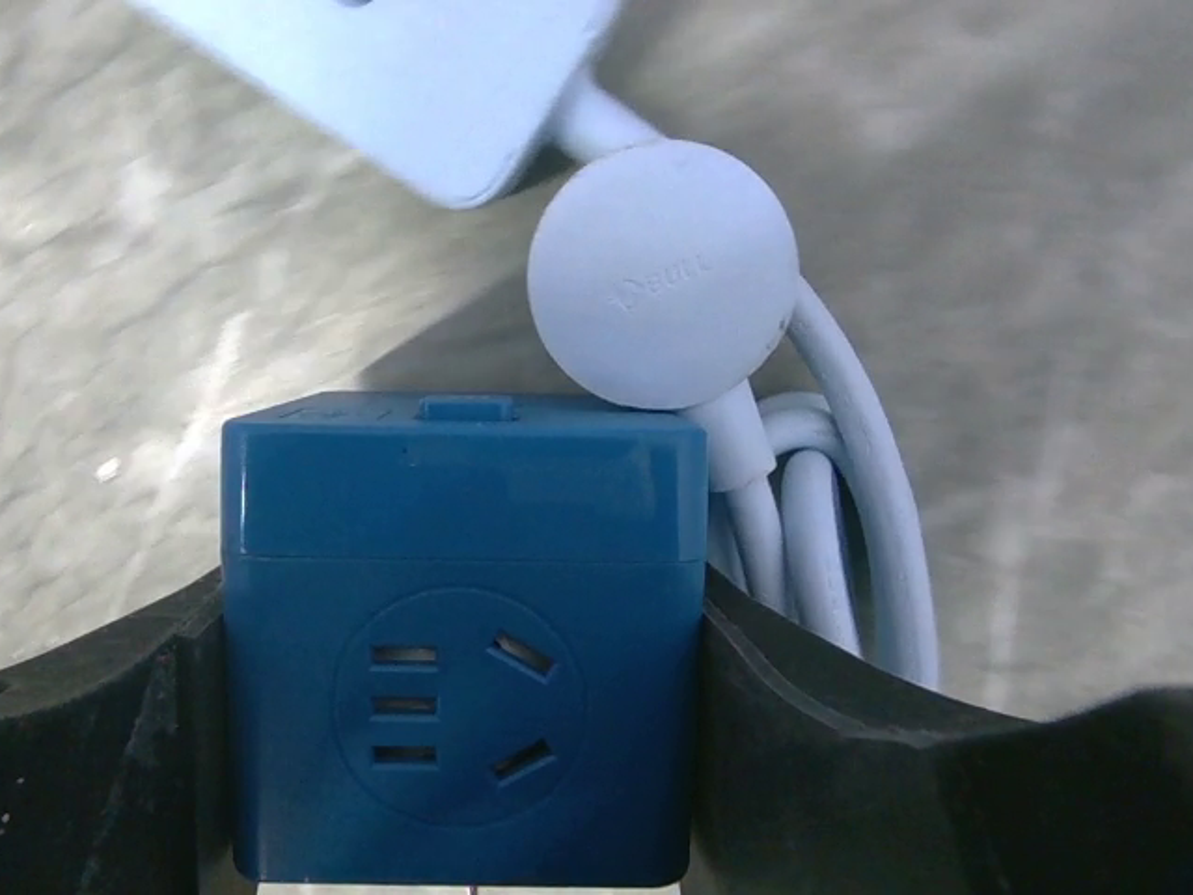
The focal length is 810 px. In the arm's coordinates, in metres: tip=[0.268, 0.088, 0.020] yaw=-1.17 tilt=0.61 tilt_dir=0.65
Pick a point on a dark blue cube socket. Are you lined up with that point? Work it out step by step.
Dark blue cube socket: pixel (463, 549)
Where the gripper would land if it went straight down: (477, 545)
Error right in the picture ≈ 0.010 m
Error up in the picture ≈ 0.020 m
Picture right, in the arm's axes = (cos(yaw), sin(yaw)) = (cos(-1.17), sin(-1.17)) = (0.390, -0.921)
Picture up, in the arm's axes = (-sin(yaw), cos(yaw)) = (0.921, 0.390)
Move = error right · picture right + error up · picture up = 0.010 · (0.390, -0.921) + 0.020 · (0.921, 0.390) = (0.022, -0.001) m
New position = tip + move = (0.268, 0.088) + (0.022, -0.001) = (0.290, 0.087) m
Length of the move = √(0.022² + (-0.001)²) = 0.022 m
Lined up (within 0.02 m)? 0.022 ≥ 0.02, so no
